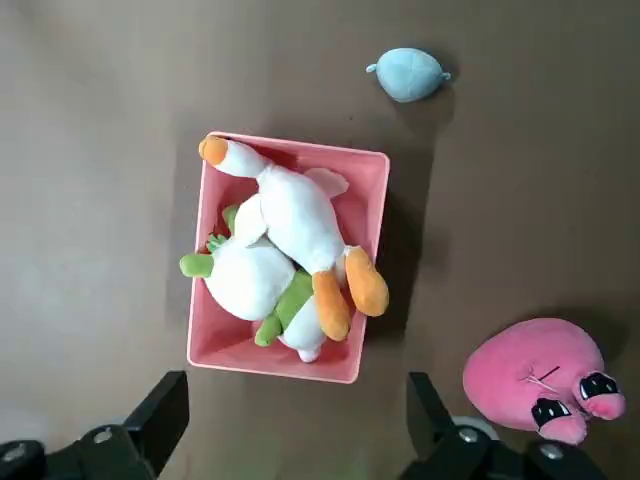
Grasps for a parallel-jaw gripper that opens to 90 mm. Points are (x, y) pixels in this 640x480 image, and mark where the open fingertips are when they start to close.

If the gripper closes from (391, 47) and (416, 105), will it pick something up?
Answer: Yes

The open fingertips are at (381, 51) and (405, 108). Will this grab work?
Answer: Yes

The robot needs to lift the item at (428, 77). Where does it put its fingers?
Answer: [[379, 87], [435, 56]]

